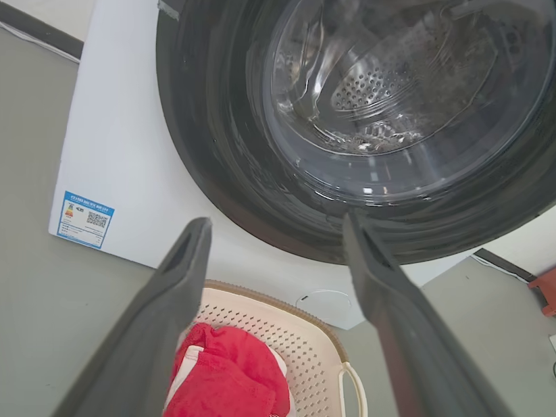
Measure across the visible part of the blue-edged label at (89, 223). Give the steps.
Actual span ~ 7.5 cm
Edges: (61, 213), (107, 230)
Span in pixels = sqrt((107 - 61)**2 + (230 - 213)**2) = 49 px
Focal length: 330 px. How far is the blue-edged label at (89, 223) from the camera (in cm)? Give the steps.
Distance from the camera = focal length * actual span / span in pixels = 330 * 7.5 / 49 = 50.5 cm
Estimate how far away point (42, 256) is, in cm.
54.0
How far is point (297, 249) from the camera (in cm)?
47.8
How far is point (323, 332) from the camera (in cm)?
51.2
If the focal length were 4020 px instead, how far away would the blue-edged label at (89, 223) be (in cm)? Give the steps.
Distance from the camera = focal length * actual span / span in pixels = 4020 * 7.5 / 49 = 615.3 cm
